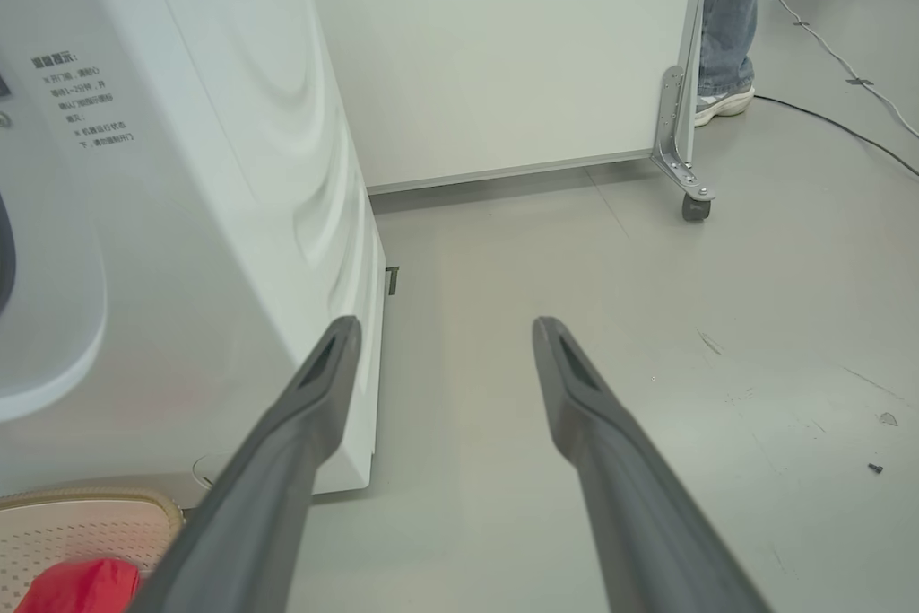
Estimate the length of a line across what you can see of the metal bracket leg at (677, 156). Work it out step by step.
Real size ~ 20.4 cm
Edges: (660, 89), (688, 198)
Size in pixels = sqrt((688 - 660)**2 + (198 - 89)**2) = 113 px
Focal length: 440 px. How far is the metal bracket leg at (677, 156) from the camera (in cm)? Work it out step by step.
Depth = focal length * real size / size in pixels = 440 * 20.4 / 113 = 79.4 cm
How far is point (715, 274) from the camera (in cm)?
69.5
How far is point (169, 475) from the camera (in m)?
0.432
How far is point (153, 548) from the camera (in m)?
0.427
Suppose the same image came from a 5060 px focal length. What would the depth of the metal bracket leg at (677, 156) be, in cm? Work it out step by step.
Depth = focal length * real size / size in pixels = 5060 * 20.4 / 113 = 913.5 cm
